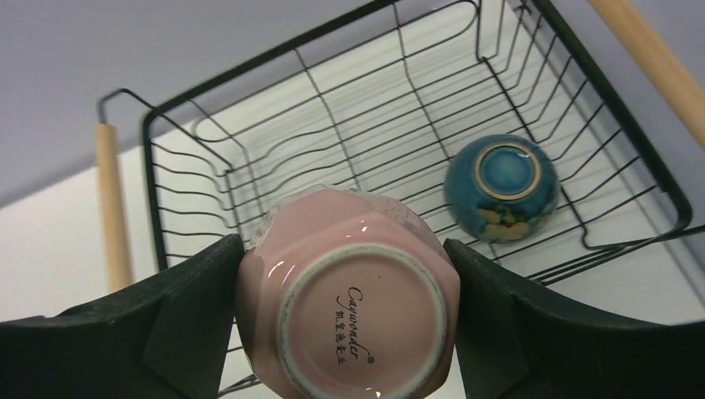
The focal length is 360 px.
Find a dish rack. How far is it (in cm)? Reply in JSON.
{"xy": [353, 108], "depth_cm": 50.4}
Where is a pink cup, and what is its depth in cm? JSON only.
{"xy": [348, 282], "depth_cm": 9.8}
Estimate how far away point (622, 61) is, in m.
0.385
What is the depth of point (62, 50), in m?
0.400
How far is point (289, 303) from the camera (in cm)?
9.6
